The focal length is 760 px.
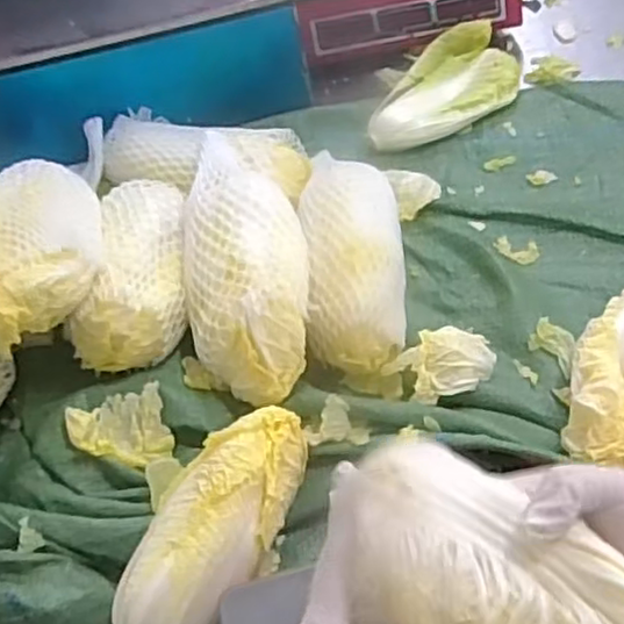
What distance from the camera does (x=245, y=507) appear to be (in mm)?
566

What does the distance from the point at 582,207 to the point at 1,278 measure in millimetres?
560

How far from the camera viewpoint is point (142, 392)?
67.3 cm

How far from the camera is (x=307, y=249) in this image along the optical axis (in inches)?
28.25

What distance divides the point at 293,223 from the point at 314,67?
0.352 m

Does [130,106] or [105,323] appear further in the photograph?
[130,106]

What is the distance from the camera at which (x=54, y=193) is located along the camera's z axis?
0.726 metres

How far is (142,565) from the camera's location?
0.557m

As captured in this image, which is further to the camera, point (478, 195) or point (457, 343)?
point (478, 195)

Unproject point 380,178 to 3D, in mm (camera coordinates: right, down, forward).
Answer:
(69, -131, 756)

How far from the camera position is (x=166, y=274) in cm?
71.7

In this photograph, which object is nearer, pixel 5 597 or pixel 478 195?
pixel 5 597

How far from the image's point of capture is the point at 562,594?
0.318m

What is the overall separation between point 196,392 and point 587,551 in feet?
1.431

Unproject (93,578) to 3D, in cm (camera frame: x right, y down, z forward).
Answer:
(-16.3, 20.2, 59.2)

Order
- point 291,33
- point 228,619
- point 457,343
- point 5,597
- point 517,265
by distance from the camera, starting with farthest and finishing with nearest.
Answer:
1. point 291,33
2. point 517,265
3. point 457,343
4. point 5,597
5. point 228,619

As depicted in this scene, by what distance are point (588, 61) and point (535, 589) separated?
0.820 metres

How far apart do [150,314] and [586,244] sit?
0.436 m

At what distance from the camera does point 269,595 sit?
1.640 ft

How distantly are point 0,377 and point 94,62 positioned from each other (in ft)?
1.192

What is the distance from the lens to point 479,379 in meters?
0.651

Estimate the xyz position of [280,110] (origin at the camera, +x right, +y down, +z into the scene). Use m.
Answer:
(-0.034, -0.236, 0.919)

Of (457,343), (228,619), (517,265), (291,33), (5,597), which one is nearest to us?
(228,619)
